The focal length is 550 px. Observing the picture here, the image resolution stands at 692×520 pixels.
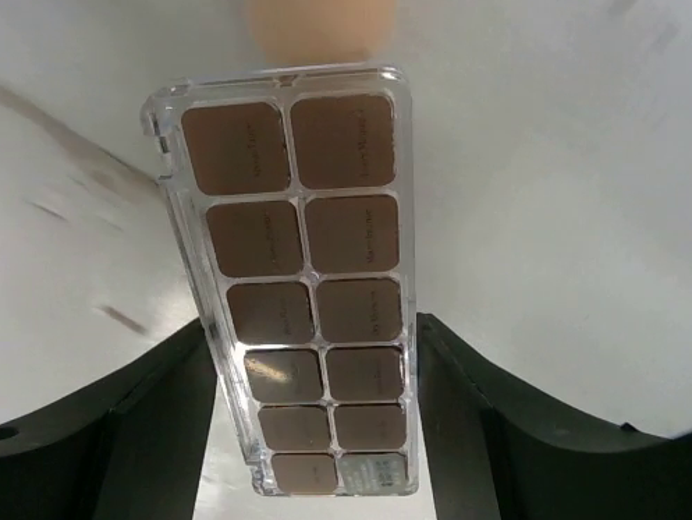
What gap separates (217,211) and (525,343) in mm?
126

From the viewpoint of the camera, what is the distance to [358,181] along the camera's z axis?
111mm

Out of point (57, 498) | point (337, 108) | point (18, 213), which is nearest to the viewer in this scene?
point (57, 498)

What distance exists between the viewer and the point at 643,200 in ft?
0.53

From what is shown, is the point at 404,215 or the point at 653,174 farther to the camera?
the point at 653,174

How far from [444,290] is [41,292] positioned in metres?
0.15

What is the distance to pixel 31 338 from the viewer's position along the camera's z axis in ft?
0.70

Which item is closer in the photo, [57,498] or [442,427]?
[57,498]

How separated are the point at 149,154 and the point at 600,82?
0.430ft

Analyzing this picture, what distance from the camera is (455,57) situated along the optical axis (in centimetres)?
14.5

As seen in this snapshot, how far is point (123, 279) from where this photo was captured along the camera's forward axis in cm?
19.5

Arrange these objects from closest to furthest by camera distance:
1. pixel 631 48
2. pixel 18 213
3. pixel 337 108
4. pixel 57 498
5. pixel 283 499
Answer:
pixel 57 498 → pixel 337 108 → pixel 631 48 → pixel 18 213 → pixel 283 499

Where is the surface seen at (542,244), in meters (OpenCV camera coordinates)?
(0.061, -0.005, 0.172)

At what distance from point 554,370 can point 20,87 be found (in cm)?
19.9

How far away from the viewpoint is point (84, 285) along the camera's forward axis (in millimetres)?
198

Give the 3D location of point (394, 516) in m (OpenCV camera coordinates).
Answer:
(0.022, 0.118, 0.254)

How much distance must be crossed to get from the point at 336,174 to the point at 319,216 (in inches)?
0.40

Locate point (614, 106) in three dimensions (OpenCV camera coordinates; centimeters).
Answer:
(7.2, -4.1, 14.8)

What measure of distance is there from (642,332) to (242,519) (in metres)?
0.20

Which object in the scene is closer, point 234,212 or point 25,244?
point 234,212

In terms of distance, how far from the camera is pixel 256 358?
0.452ft

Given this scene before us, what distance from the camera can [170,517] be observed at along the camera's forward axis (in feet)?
0.34

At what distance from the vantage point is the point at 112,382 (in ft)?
0.32
